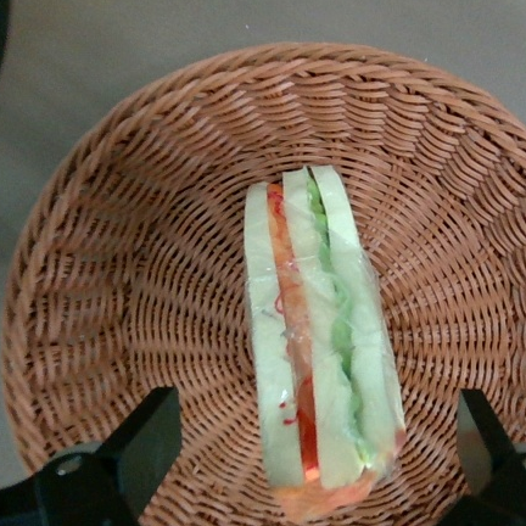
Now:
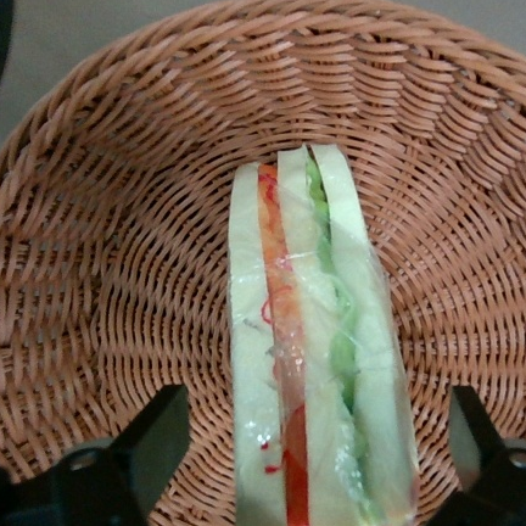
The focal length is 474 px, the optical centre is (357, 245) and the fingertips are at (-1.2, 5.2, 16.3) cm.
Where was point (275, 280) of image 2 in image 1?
[285, 279]
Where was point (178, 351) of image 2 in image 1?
[199, 346]
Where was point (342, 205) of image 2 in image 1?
[338, 216]
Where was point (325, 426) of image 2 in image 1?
[329, 389]
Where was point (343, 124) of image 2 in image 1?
[338, 147]
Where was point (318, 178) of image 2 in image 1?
[317, 194]
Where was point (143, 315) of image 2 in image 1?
[168, 316]
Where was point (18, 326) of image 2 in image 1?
[64, 327]
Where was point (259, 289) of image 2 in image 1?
[273, 286]
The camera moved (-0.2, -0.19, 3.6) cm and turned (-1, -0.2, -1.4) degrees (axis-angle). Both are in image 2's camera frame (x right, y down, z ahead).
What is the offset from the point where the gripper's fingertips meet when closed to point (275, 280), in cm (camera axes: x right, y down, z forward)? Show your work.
Same point in image 1: (285, 279)
Lens distortion: small
Corrected for the turn = (285, 279) rotated by (1, 0.2, 1.4) degrees = (286, 269)
Shift in x = 286 - 275 = 11 px
Pixels from centre = 286 - 357 = -71 px
Depth = (focal length × move right - pixels from centre × move ahead) / shift = (474 × (-0.2) - (-71) × 3.6) / 11 = (-94.8 - (-255.6)) / 11 = 160.8 / 11 = 14.6 cm
Right of the camera = (x - centre x) × depth / focal length = (275 - 357) × 14.6 / 474 = -2.5 cm
Down from the camera = (y - centre y) × depth / focal length = (280 - 245) × 14.6 / 474 = 1.1 cm
Offset = (right, down, depth) - fingertips = (-2.5, 1.1, 14.6) - (-1.2, 5.2, 16.3) = (-1.3, -4.1, -1.7) cm
Would closing now pinch that exact spot? no
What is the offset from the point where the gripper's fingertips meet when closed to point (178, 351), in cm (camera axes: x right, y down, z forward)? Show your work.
Same point in image 1: (199, 346)
Lens distortion: small
Corrected for the turn = (199, 346) rotated by (1, 0.2, 1.4) degrees = (199, 333)
Shift in x = 199 - 178 = 21 px
Pixels from centre = 199 - 357 = -158 px
Depth = (focal length × move right - pixels from centre × move ahead) / shift = (474 × (-0.2) - (-158) × 3.6) / 21 = (-94.8 - (-568.8)) / 21 = 474 / 21 = 22.6 cm
Right of the camera = (x - centre x) × depth / focal length = (178 - 357) × 22.6 / 474 = -8.5 cm
Down from the camera = (y - centre y) × depth / focal length = (351 - 245) × 22.6 / 474 = 5.1 cm
Offset = (right, down, depth) - fingertips = (-8.5, 5.1, 22.6) - (-1.2, 5.2, 16.3) = (-7.3, -0.1, 6.3) cm
Would closing now pinch that exact spot? no
